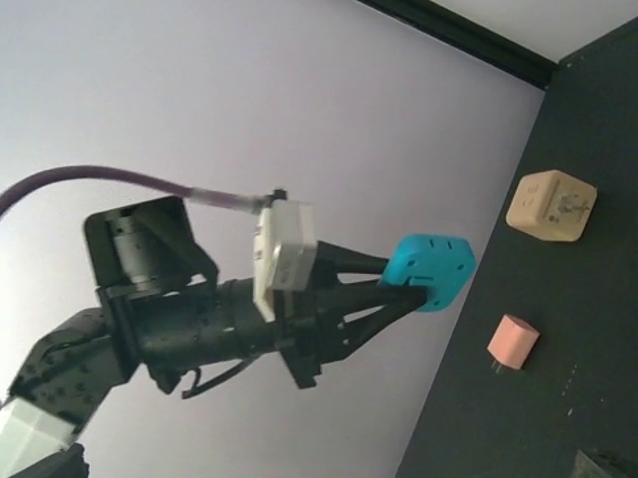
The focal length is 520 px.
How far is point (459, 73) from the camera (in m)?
0.741
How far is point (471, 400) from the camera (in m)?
0.599
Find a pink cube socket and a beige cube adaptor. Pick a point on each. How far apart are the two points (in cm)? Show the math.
Pink cube socket: pixel (513, 341), depth: about 51.1 cm
Beige cube adaptor: pixel (551, 204), depth: about 49.3 cm
Difference in the image plane: about 13.7 cm
Depth difference = 51.1 - 49.3 = 1.8 cm
Total distance = sqrt(difference in the image plane^2 + depth difference^2) = sqrt(13.7^2 + 1.8^2) = 13.8 cm
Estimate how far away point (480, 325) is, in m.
0.639
